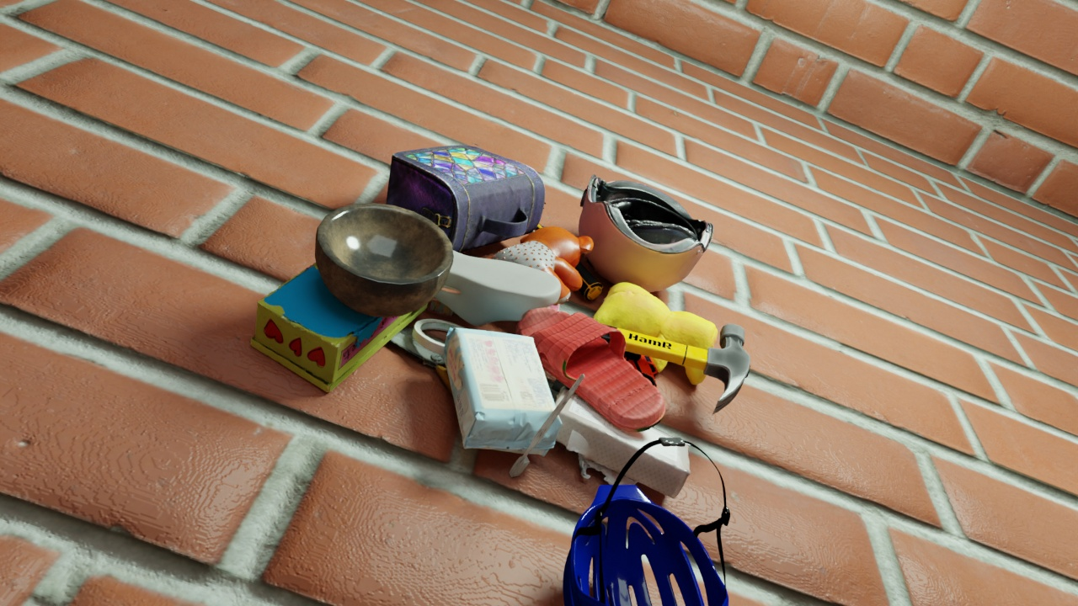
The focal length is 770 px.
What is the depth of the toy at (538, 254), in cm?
119.2
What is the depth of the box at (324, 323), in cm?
97.0
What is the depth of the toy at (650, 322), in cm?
119.0
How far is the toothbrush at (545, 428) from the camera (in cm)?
84.9
